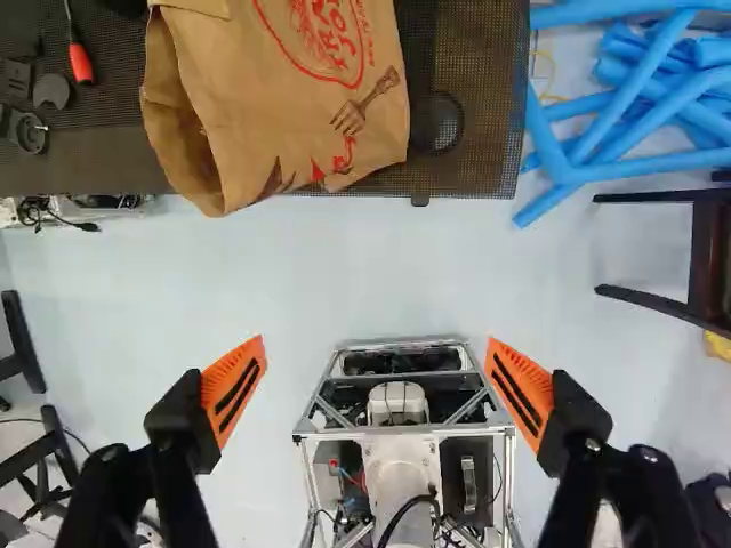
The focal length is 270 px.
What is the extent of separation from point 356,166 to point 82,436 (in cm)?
237.6

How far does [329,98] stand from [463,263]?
3.145 ft

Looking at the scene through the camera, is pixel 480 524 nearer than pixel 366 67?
No

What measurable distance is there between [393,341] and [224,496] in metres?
1.39

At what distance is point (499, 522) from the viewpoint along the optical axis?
76.9 centimetres

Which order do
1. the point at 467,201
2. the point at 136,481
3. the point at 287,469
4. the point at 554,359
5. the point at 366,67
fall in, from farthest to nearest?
the point at 287,469
the point at 554,359
the point at 467,201
the point at 366,67
the point at 136,481

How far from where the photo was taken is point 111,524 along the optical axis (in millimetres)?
83

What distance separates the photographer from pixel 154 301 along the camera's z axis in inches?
51.36

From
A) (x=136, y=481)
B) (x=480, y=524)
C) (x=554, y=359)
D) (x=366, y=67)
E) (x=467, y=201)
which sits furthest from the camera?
(x=554, y=359)

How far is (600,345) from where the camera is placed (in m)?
1.16

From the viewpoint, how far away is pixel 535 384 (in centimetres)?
13.1

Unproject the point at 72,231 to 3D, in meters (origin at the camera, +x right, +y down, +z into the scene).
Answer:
(-1.443, -0.255, 1.256)

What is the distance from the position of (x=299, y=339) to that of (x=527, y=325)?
3.316 feet

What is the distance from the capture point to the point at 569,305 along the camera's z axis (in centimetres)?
113.2

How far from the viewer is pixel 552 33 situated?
90.5cm

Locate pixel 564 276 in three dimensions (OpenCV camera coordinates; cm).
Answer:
(76.0, -3.3, 110.6)

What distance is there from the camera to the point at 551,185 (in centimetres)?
102.9

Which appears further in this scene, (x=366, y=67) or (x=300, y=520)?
(x=300, y=520)

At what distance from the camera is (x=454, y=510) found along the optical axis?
76.6 cm

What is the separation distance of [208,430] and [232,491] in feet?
6.42

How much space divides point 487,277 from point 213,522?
2.11 metres

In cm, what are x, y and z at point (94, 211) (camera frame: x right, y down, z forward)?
(-120.4, -31.2, 113.5)

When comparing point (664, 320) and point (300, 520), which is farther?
point (300, 520)
